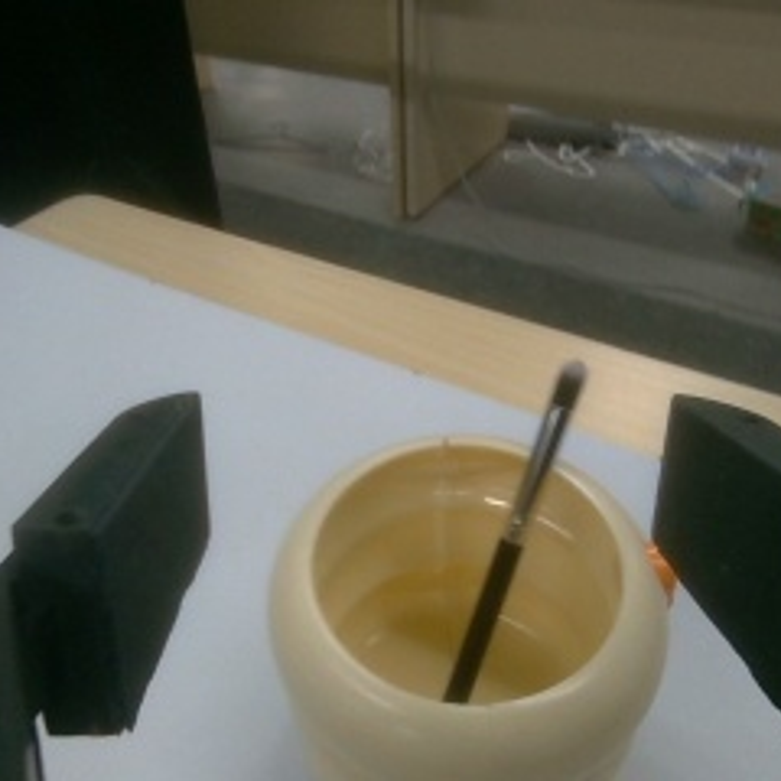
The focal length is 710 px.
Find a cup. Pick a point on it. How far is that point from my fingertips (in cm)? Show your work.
Where the fingertips would meet: at (422, 431), depth ≈ 11.2 cm
Cup: at (395, 535), depth ≈ 23.4 cm
Forward = object depth − fingertip depth = 23.4 − 11.2 = 12.2 cm
Right of the fingertips ≈ 0.1 cm
Down from the fingertips ≈ 4.2 cm
Straight-line distance = √(forward² + right² + down²) = √(12.2² + 0.1² + 4.2²) = 12.9 cm
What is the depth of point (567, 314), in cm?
153.7
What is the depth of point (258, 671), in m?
0.27
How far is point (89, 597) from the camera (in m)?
0.07
